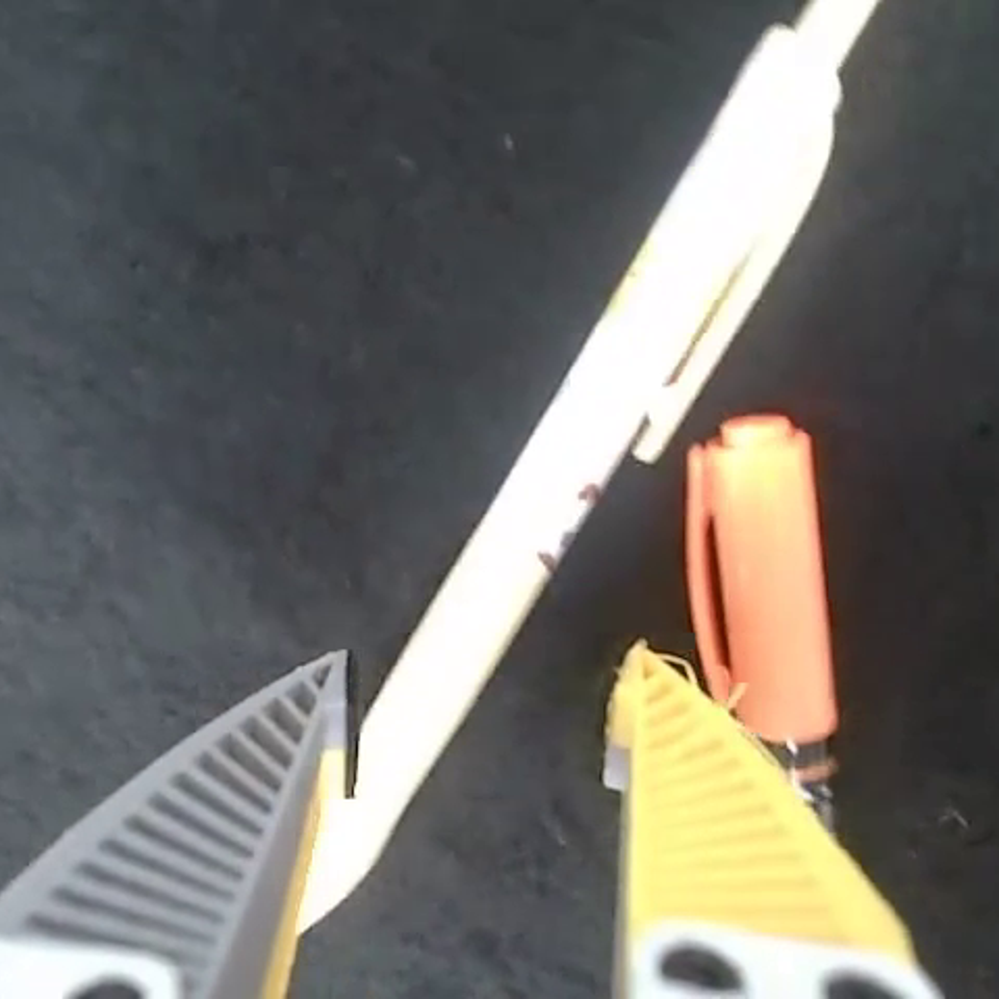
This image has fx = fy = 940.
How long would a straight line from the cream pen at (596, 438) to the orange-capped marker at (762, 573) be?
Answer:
Around 3.0 cm.
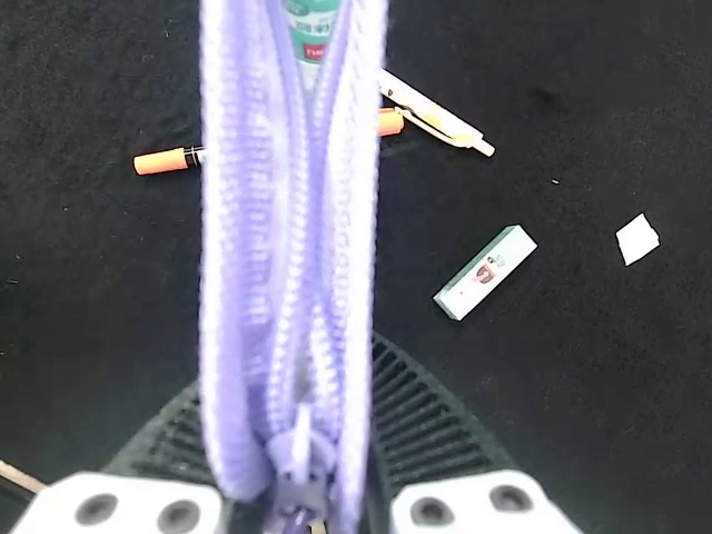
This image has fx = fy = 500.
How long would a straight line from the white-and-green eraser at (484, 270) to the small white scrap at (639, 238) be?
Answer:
Around 9.8 cm.
